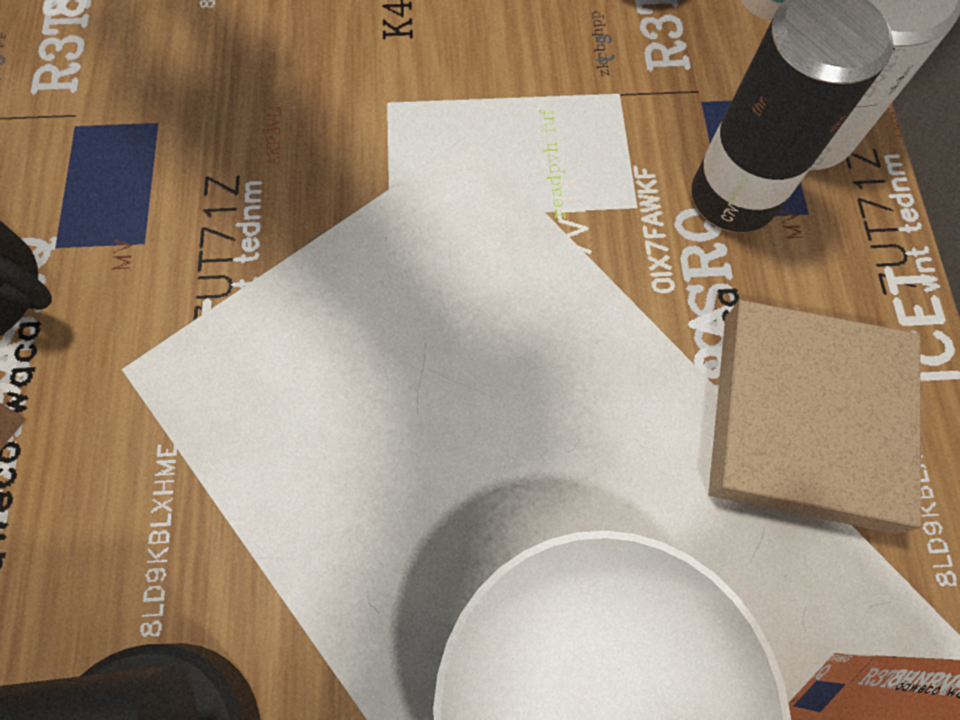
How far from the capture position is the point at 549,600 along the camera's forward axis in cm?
34.7

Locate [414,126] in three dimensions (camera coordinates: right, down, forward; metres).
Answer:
(-0.041, -0.146, 0.460)

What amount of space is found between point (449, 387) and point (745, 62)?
0.296m

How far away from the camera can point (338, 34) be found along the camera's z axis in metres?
0.484

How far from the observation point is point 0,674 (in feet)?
1.137

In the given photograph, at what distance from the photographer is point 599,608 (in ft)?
1.152

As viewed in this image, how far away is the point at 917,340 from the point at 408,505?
27.9 cm

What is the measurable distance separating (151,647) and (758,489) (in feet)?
0.946

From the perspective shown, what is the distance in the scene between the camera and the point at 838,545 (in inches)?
14.64

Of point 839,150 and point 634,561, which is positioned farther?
point 839,150

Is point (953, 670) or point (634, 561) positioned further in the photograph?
point (634, 561)

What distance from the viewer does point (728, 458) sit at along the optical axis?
0.361m

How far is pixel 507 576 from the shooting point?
1.039 feet

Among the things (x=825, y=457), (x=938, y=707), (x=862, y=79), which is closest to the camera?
(x=938, y=707)

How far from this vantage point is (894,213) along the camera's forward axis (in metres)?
0.443

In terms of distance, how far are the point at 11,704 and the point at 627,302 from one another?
330 mm

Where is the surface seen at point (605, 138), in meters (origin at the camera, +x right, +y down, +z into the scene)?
(0.078, -0.138, 0.459)

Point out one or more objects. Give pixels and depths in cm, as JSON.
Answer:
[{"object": "box", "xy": [819, 418], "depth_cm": 36.9}]
